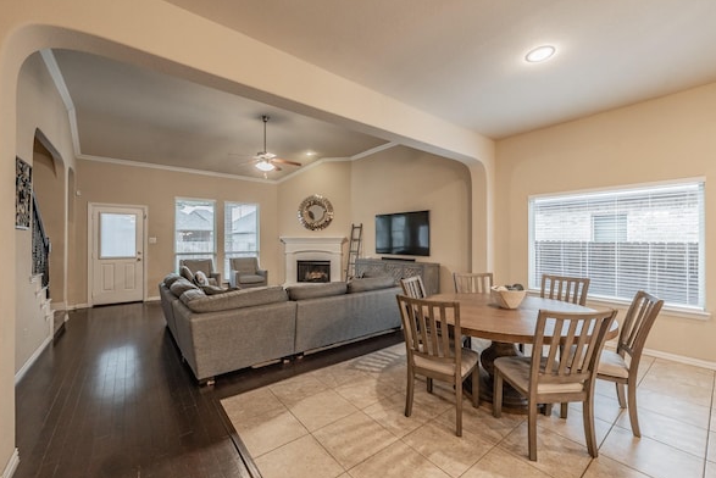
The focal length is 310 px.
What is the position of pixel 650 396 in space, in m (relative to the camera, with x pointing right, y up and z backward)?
(2.44, -1.31, -2.49)

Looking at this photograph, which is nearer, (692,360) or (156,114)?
(692,360)

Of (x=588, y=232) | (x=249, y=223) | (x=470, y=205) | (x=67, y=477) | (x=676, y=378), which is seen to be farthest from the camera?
(x=249, y=223)

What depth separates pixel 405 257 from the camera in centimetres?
593

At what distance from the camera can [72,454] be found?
6.34ft

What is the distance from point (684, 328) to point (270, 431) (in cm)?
416

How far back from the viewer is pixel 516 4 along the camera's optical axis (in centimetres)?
196

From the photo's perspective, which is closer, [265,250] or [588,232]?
[588,232]

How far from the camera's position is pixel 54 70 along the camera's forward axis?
11.1 ft

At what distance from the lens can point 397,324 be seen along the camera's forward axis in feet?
13.7

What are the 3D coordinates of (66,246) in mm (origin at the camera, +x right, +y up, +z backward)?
(-4774, -132, -5145)

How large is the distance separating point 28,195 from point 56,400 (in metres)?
2.04

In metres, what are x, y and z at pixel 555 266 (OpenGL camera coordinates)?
(2.71, -0.38, -4.13)

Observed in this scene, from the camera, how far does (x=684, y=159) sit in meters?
3.06

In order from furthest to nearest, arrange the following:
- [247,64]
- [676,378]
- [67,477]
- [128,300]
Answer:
[128,300] → [676,378] → [247,64] → [67,477]

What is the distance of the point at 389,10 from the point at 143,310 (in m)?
6.33

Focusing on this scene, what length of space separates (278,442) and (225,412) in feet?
1.99

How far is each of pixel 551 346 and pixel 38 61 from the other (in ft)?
17.0

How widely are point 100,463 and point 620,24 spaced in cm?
442

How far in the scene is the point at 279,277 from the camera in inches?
334

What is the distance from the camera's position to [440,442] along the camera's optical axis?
6.52 feet

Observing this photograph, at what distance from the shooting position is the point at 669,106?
10.3 ft

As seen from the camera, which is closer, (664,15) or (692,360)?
(664,15)
